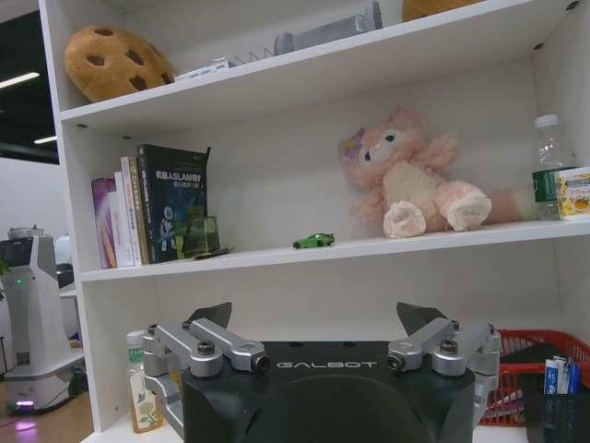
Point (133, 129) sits 884 millimetres from the camera.
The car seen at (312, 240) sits 675 millimetres from the camera.
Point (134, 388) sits 747 millimetres from the camera.
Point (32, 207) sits 4058 millimetres from the camera.
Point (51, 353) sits 2680 millimetres from the camera.
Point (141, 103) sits 729 millimetres from the camera.
